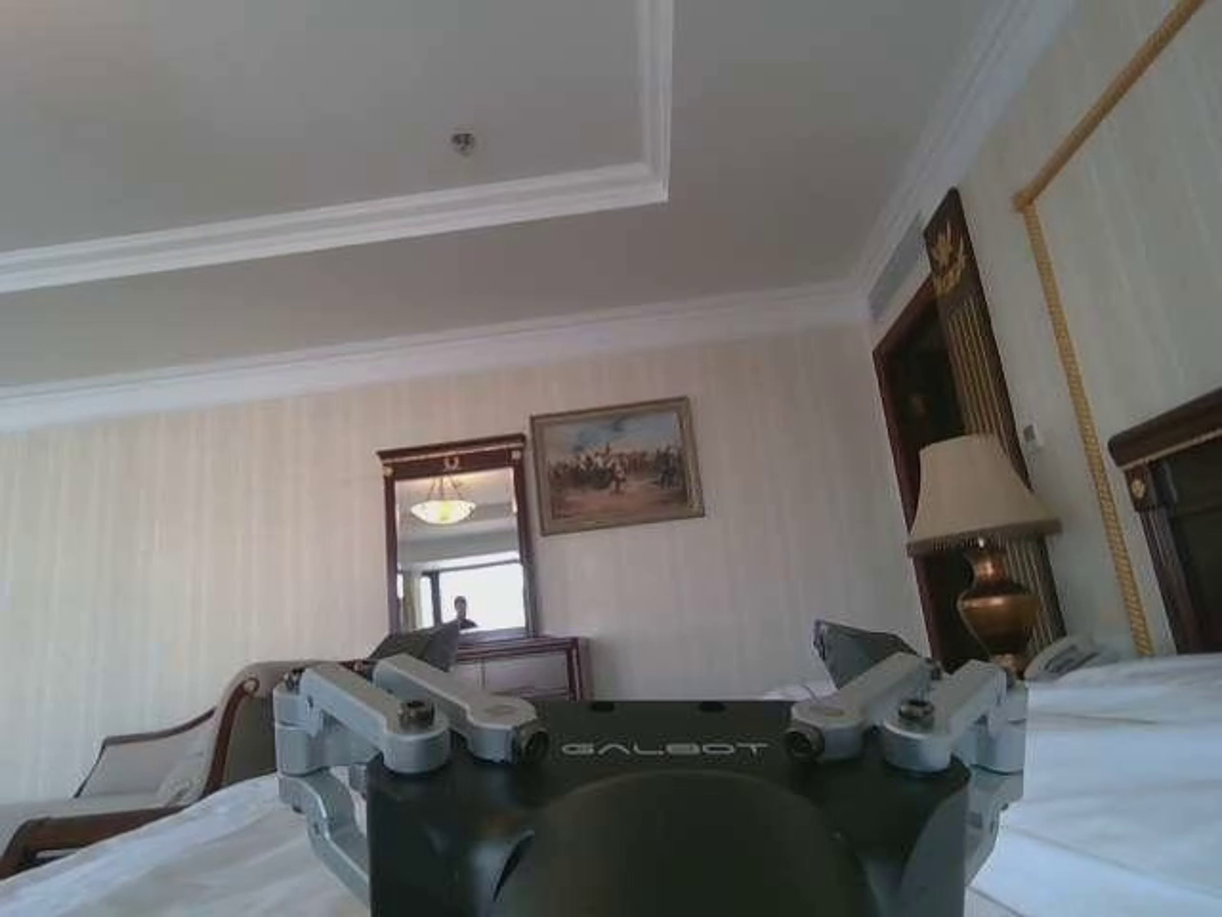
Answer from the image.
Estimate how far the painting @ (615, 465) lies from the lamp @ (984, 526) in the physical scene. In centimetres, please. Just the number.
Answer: 188
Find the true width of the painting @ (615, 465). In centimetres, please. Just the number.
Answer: 79
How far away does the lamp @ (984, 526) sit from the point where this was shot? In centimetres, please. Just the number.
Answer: 208
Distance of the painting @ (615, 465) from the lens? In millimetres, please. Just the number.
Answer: 3666
